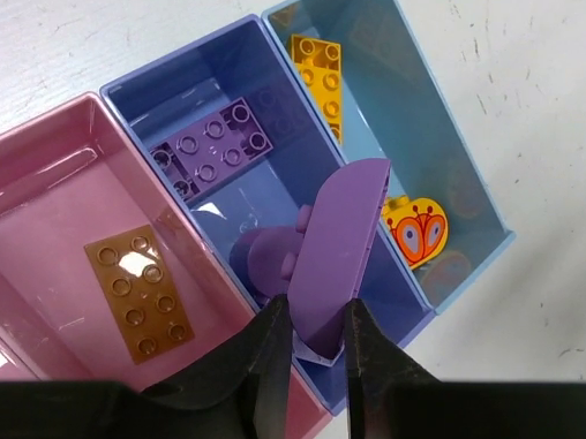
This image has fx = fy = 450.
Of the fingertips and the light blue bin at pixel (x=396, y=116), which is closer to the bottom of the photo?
the fingertips
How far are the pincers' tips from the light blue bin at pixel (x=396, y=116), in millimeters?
169 mm
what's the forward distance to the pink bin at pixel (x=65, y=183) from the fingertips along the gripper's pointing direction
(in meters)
0.08 m
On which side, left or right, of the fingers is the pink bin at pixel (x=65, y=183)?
left
